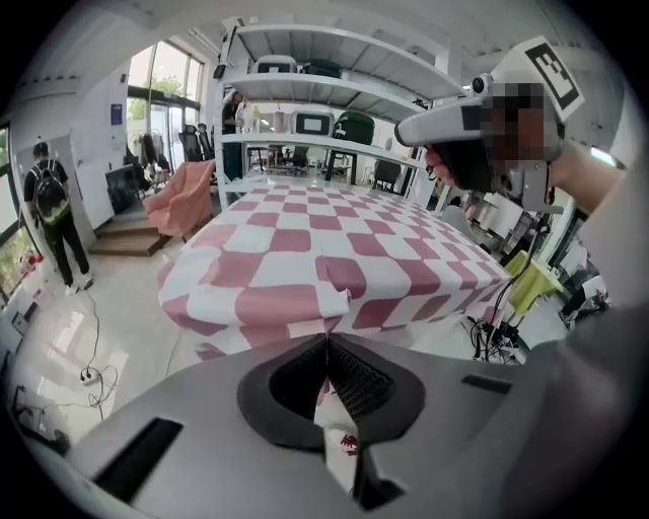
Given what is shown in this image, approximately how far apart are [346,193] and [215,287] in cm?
63.7

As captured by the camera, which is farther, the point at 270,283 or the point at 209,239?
the point at 209,239

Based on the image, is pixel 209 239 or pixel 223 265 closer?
pixel 223 265

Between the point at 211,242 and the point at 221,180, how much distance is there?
1075 millimetres

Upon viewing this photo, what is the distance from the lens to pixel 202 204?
4.017ft

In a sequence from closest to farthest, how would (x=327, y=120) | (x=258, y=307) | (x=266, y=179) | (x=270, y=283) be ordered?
(x=258, y=307), (x=270, y=283), (x=327, y=120), (x=266, y=179)

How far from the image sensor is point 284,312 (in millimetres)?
146

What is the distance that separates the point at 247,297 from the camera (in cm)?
14.9

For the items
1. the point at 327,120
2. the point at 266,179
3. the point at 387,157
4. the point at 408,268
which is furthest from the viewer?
the point at 266,179

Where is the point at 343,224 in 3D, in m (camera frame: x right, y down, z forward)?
(0.038, -0.078, 0.345)

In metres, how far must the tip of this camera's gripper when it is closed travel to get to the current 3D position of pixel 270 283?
0.099

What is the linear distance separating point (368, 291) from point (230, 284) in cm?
17.3

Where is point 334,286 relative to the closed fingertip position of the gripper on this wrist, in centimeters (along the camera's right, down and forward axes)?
(0.1, -1.8, 7.9)

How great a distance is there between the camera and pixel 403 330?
11.52 inches

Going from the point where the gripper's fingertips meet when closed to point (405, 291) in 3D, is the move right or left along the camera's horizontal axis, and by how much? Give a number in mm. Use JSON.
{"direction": "right", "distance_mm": 109}

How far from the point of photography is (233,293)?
0.150 metres

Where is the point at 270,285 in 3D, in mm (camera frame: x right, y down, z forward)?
(-65, 31, 169)

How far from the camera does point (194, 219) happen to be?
119.1cm

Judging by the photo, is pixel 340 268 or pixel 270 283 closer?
pixel 270 283

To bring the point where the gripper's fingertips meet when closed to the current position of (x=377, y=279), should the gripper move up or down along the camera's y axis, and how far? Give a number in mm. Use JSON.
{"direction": "up", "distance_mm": 24}

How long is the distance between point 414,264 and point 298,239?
210 millimetres

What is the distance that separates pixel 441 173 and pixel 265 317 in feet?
0.771

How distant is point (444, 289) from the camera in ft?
0.748

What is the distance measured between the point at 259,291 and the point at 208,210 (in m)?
1.762

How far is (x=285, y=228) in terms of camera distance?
0.290m

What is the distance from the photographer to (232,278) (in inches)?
6.55

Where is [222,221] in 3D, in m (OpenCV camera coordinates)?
(-0.223, -0.079, 0.285)
